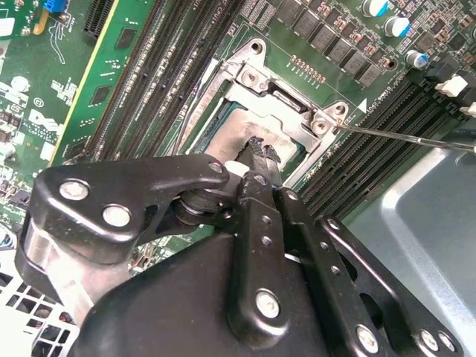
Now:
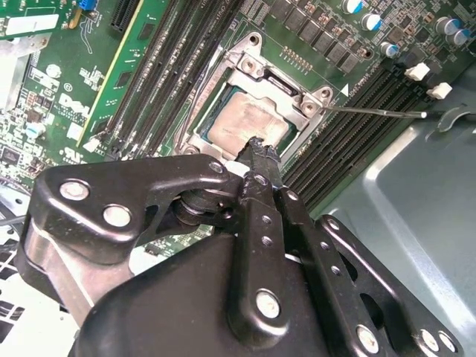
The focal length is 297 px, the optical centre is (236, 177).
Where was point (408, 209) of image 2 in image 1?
[438, 247]
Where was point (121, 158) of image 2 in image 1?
hidden
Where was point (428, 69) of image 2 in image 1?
[465, 83]
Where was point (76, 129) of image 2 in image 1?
[50, 149]
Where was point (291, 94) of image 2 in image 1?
[300, 110]
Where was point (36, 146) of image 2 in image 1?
[5, 169]
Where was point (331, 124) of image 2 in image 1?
[345, 145]
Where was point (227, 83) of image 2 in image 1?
[224, 98]
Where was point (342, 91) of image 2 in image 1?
[359, 106]
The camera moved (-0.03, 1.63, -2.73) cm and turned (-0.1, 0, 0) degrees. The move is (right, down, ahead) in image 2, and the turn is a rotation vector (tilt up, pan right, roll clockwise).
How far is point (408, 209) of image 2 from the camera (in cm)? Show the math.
Match in image 1: (438, 247)
Lens distortion: small
With the camera's turn undone = (438, 247) rotated by (0.1, 0, 0) degrees = (438, 246)
Parallax in y = 246 − 209 = 37 px
Pixels from centre = 246 − 177 = 69 px
Depth = (focal length × move down − pixels from centre × move ahead) ÷ parallax = (297 × 1.63 − 69 × (-2.73)) ÷ 37 = (484.11 − (-188.37)) ÷ 37 = 672.48 ÷ 37 = 18.2 cm
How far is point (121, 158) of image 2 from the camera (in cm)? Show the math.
Match in image 1: hidden, so can't triangulate
Estimated depth ≈ 19.7 cm
